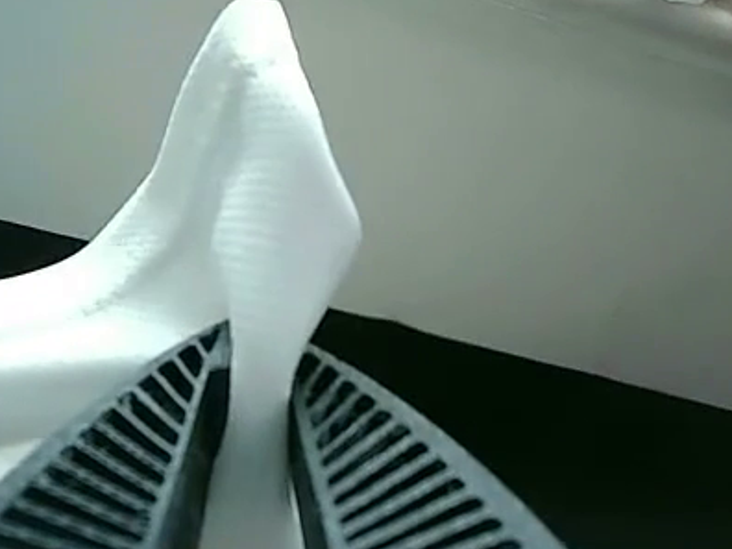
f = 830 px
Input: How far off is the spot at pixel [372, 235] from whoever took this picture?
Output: 46.9 cm
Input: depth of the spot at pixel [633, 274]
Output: 46.8 cm
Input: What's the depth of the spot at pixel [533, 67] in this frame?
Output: 36.6 cm
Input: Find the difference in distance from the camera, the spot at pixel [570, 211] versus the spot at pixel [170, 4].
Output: 6.1 cm
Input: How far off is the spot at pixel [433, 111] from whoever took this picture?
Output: 39.5 cm
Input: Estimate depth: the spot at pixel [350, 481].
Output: 10.1 cm
